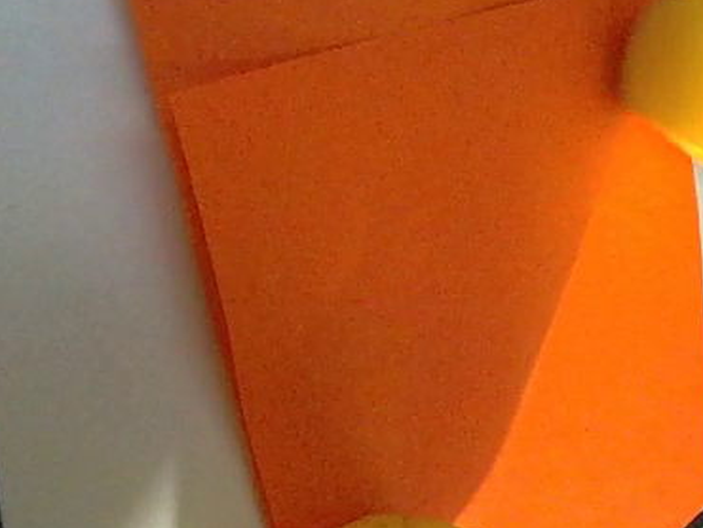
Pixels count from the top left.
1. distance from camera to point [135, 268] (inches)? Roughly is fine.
around 3 inches
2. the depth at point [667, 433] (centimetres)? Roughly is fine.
around 13 centimetres
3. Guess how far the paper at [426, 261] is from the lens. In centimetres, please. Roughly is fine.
around 10 centimetres
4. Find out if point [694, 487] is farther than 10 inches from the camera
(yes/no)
no
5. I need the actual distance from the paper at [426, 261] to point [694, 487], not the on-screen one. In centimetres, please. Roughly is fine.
around 8 centimetres
